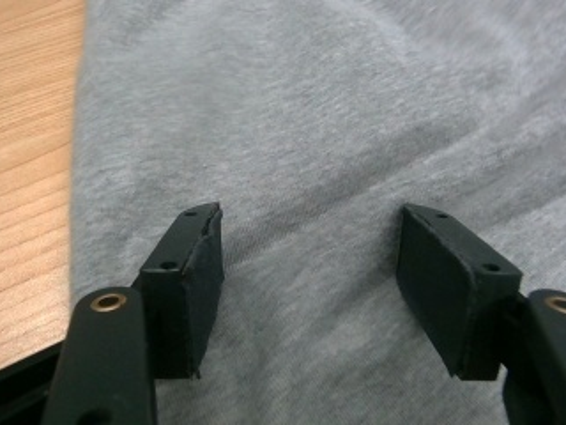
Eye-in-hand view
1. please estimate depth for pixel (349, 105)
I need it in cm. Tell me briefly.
It's about 12.2 centimetres away.
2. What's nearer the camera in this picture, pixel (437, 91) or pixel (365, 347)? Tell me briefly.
Pixel (365, 347), I think.
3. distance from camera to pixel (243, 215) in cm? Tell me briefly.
It's 9.8 centimetres away.
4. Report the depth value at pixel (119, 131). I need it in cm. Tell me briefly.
Estimated at 11.7 centimetres.
